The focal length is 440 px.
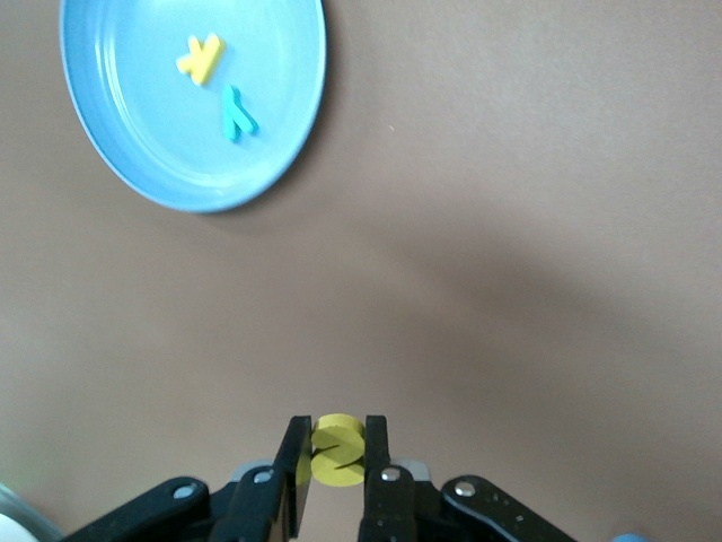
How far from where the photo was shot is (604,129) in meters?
0.237

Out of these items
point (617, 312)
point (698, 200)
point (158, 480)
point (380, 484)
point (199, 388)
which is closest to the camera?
point (380, 484)

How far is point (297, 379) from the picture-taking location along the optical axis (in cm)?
33.9

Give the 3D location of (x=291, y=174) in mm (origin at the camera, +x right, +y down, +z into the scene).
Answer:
(-50, -69, 297)

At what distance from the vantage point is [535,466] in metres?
0.298

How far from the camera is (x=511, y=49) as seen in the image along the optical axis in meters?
0.241

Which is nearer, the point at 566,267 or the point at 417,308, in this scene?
the point at 566,267

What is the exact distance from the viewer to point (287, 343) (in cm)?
33.3

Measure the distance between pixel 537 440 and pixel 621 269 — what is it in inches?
4.97

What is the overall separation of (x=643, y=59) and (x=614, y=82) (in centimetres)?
1.6

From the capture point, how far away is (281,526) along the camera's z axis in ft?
0.359

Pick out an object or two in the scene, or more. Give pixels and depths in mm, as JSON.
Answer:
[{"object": "blue plate", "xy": [137, 169], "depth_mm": 313}]

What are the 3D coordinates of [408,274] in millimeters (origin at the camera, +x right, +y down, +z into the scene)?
(29, -1, 291)

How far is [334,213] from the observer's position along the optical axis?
29.5cm

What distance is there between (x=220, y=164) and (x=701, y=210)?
0.293 m

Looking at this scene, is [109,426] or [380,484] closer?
[380,484]

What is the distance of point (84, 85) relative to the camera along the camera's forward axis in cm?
30.7

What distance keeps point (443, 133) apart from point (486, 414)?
18.8 cm
